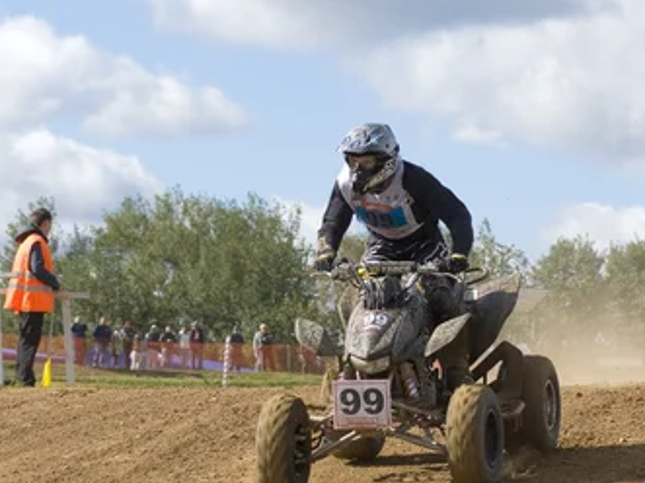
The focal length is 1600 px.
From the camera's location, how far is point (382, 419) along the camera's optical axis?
10898mm

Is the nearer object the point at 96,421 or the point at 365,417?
the point at 365,417

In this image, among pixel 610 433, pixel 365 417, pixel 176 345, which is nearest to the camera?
pixel 365 417

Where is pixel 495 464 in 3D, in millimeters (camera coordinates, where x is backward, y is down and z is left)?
(-11068, 1547, -1202)

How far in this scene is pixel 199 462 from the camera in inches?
508

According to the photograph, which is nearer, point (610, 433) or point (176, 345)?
point (610, 433)

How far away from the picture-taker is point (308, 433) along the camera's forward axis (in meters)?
11.3

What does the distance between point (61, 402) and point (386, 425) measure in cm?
587

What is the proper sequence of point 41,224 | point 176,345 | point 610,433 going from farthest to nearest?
1. point 176,345
2. point 41,224
3. point 610,433

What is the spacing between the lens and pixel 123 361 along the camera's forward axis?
48.4 m

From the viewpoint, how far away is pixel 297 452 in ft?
36.6

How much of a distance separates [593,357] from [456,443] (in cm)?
3721

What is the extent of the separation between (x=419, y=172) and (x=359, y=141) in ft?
2.03

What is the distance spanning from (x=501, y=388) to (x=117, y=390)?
6267 millimetres

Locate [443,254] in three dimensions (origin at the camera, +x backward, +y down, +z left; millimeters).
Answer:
(-12206, 97, -921)

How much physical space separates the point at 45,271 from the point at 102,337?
30.1 metres

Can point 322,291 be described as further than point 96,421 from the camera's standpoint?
Yes

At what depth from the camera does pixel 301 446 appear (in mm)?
11277

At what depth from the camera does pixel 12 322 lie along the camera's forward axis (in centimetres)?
7355

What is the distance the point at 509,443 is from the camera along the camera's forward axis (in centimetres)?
1248

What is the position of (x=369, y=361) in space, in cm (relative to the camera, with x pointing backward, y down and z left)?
(-1112, 83, -33)

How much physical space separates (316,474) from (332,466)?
299mm

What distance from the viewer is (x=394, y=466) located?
12496mm
